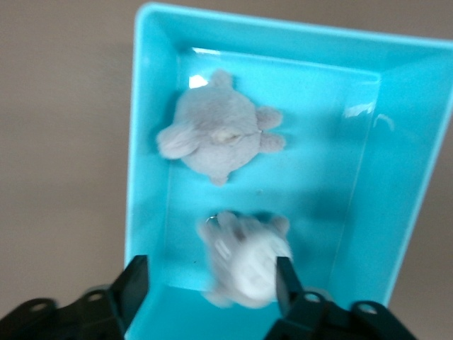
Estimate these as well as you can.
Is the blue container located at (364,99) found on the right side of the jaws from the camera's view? yes
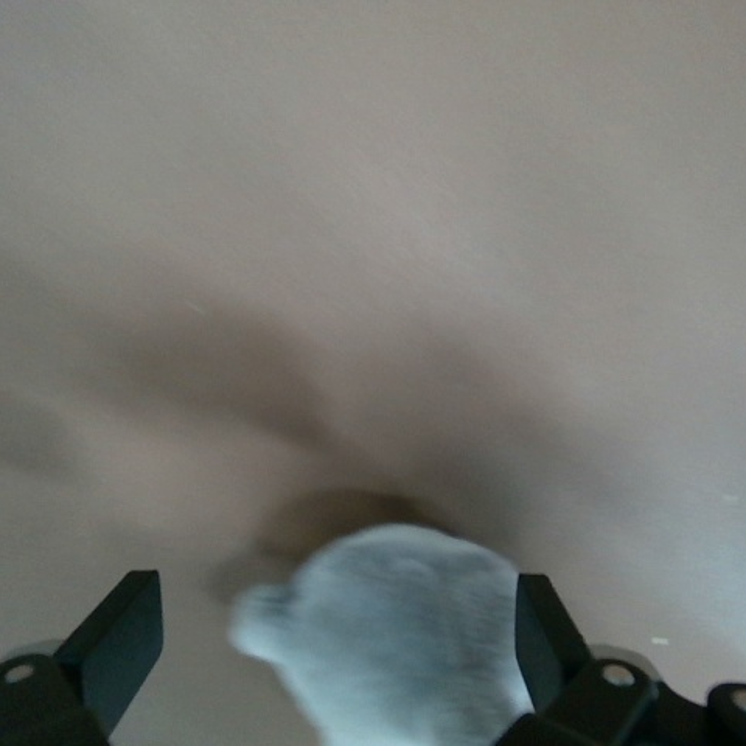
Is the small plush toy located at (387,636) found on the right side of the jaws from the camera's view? yes
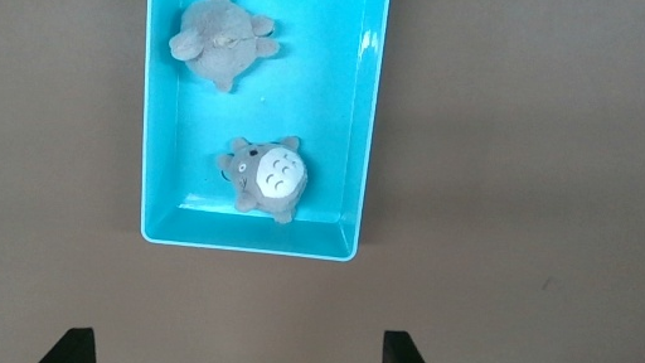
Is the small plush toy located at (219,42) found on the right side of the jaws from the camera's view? no
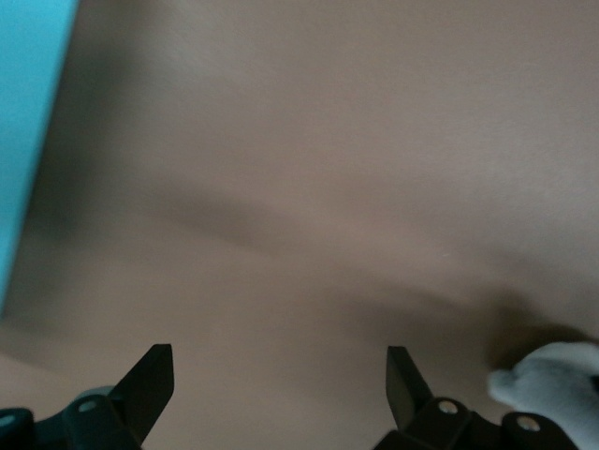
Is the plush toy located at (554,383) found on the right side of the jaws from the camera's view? yes
